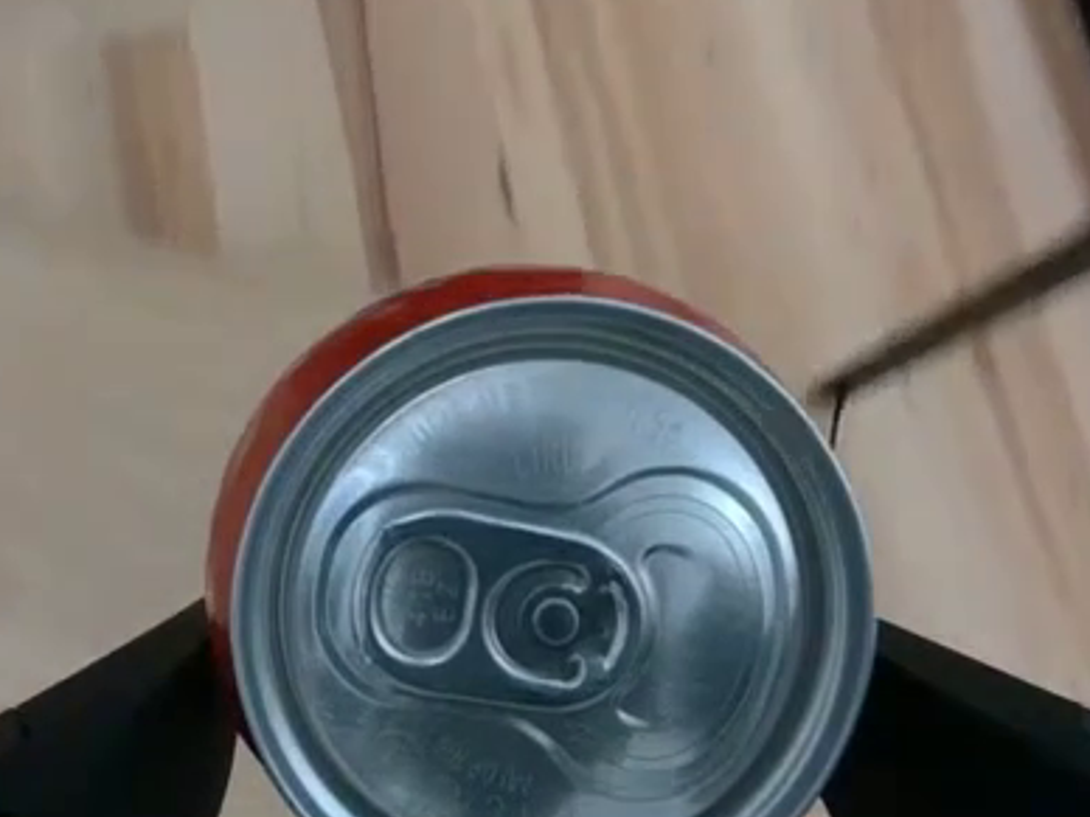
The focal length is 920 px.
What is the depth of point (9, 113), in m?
0.29
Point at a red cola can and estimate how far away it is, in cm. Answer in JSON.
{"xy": [537, 593], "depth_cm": 8.3}
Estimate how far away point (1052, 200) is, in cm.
29.6
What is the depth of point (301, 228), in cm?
28.7
